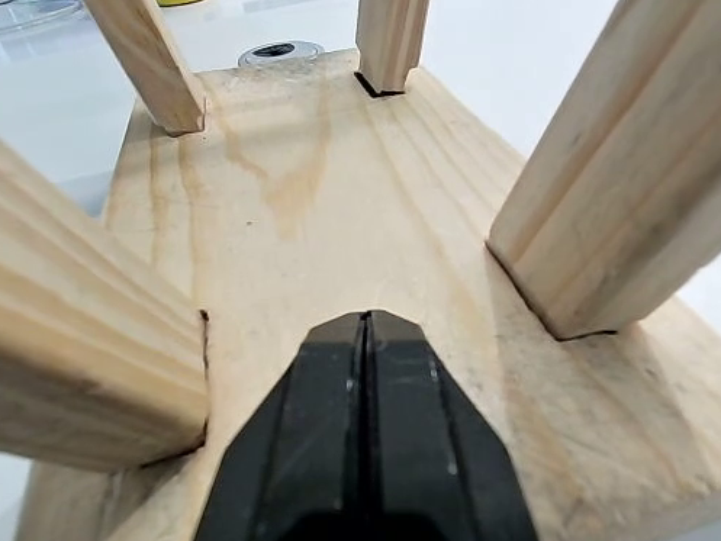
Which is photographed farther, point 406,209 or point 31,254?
point 406,209

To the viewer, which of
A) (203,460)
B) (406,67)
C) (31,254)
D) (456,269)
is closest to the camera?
(31,254)

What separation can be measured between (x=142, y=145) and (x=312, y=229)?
0.090m

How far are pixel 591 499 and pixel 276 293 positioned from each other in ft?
0.265

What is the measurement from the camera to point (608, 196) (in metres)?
0.086

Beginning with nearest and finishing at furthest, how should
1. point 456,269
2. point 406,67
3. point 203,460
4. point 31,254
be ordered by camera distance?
point 31,254 → point 203,460 → point 456,269 → point 406,67

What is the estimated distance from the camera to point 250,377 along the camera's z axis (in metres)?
0.096

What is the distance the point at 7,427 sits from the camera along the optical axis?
0.060 meters

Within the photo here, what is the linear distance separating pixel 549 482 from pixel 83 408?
0.250 feet

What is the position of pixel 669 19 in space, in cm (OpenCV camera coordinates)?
(5.0, -4.1, 7.4)

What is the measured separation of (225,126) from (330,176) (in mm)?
59

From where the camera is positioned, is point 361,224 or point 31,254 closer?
point 31,254

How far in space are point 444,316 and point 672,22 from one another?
0.067 meters

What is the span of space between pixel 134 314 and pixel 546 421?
79mm

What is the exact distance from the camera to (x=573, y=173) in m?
0.090

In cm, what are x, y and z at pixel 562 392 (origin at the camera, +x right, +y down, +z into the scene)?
(4.0, 2.4, 8.7)

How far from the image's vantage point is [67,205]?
7.5 cm

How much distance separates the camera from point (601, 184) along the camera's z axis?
0.087 metres

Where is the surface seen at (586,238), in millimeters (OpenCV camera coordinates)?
(46, -6, 89)

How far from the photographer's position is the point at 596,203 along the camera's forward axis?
0.288 feet

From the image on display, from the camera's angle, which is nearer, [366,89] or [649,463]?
[649,463]

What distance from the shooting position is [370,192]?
0.147 m

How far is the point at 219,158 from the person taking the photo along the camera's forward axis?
164mm
